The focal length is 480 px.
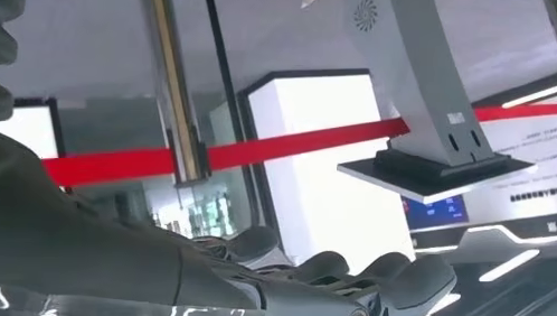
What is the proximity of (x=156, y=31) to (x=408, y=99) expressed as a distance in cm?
64.2

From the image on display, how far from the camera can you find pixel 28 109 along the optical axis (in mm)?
2906

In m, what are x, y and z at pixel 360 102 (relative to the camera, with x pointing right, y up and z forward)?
(0.676, 0.450, 3.865)

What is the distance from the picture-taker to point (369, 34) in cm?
128.4

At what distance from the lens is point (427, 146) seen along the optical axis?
1.17 meters

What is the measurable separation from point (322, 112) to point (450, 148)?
2549mm

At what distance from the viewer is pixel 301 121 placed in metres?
3.58

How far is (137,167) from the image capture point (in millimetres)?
839

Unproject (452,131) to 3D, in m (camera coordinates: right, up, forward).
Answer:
(0.439, 0.066, 1.170)

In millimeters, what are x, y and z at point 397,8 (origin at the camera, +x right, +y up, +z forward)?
(310, 388, 1213)

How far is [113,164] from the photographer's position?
2.671ft

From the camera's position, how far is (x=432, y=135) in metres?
1.16

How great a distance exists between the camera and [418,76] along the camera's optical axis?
1178 mm

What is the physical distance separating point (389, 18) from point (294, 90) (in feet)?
7.74

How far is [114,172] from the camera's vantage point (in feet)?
2.67
